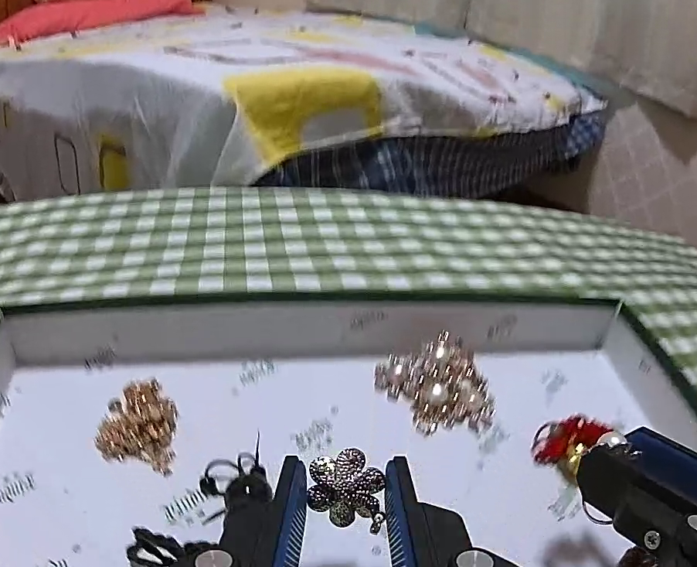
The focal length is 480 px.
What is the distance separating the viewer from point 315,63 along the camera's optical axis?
0.566 m

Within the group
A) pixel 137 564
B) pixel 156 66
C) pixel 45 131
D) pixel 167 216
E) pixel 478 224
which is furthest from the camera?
pixel 45 131

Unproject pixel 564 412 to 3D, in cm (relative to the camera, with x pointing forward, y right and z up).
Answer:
(21.2, 10.7, -6.1)

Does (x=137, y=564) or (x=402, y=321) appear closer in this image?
(x=137, y=564)

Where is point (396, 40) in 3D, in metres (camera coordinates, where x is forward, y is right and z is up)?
(1.177, 0.127, 0.666)

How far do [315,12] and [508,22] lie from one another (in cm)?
89.6

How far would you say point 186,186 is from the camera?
18.23 inches

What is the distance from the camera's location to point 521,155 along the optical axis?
1046mm

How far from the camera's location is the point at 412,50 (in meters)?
0.977

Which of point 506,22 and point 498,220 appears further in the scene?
point 506,22

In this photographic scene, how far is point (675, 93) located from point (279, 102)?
4.588 feet

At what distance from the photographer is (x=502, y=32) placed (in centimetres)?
149.6

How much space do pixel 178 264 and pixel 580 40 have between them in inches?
60.69

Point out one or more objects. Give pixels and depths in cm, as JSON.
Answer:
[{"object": "shallow white tray", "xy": [648, 359], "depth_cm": 22.0}, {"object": "silver flower brooch", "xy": [347, 486], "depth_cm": 11.8}]

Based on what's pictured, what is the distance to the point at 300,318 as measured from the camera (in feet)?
0.703

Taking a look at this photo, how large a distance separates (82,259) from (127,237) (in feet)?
0.137

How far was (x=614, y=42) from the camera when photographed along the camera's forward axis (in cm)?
124.6

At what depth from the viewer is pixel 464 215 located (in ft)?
1.422
